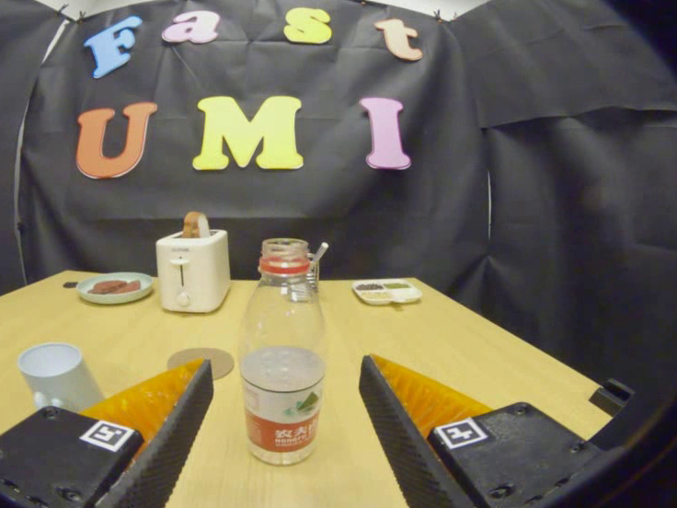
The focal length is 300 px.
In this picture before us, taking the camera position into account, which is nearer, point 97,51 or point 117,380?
point 117,380

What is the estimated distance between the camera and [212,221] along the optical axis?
83.8 centimetres

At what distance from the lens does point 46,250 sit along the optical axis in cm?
72.1

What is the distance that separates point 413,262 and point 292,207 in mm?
448

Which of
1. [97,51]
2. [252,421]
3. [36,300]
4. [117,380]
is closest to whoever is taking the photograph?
[252,421]

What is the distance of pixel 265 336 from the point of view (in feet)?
0.55

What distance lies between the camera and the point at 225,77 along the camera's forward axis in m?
0.81

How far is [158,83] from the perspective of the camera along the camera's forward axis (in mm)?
762

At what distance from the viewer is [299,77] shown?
0.87 meters

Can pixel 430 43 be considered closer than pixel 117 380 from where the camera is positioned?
No

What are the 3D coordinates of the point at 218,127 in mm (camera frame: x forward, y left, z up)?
(823, 364, 464)

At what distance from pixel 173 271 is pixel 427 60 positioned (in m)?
1.21

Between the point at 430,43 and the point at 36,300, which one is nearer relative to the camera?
the point at 36,300

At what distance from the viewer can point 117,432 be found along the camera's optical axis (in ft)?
0.18

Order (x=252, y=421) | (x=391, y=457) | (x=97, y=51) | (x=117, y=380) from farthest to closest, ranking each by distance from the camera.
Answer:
(x=97, y=51) → (x=117, y=380) → (x=252, y=421) → (x=391, y=457)

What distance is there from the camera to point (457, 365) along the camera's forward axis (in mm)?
382

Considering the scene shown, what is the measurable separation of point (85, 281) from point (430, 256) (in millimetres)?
1039

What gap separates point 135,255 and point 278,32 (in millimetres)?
1075

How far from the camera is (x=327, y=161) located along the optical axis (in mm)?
892

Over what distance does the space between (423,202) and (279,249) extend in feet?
2.94

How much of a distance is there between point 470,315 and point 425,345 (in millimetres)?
172

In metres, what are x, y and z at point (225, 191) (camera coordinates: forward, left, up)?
(0.840, 0.332, 0.215)

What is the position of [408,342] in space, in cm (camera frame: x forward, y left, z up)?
(45.6, -11.6, -16.0)
